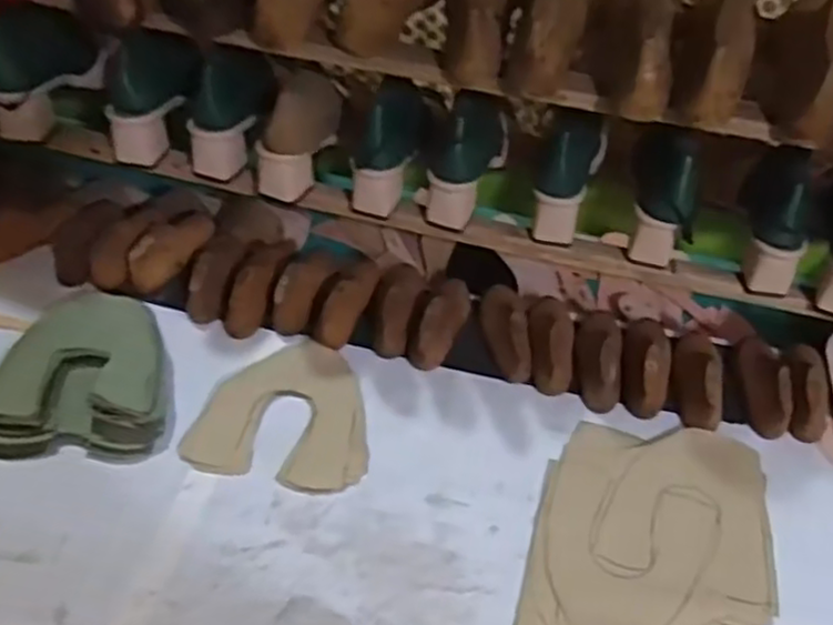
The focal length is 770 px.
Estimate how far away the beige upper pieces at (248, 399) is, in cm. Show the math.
Endpoints: (178, 444), (367, 444)
True size ≈ 19.6 cm
Size in the image = 367 - 178 = 189 px
Distance from the camera = focal length · true size / size in the image = 770 · 19.6 / 189 = 79.9 cm
